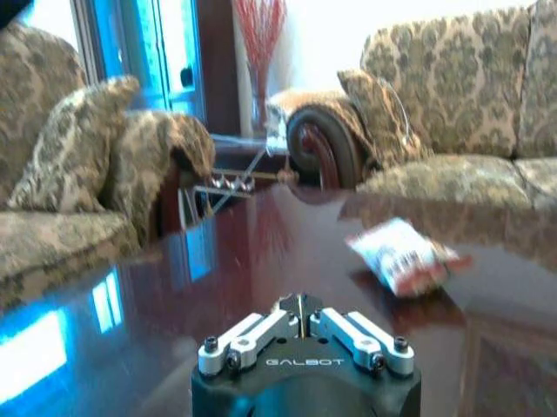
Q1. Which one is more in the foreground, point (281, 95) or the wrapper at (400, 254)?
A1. wrapper at (400, 254)

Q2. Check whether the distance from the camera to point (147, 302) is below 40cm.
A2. yep

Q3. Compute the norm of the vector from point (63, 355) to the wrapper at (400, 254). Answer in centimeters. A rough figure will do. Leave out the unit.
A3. 31

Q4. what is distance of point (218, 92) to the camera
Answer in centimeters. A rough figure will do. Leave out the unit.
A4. 225

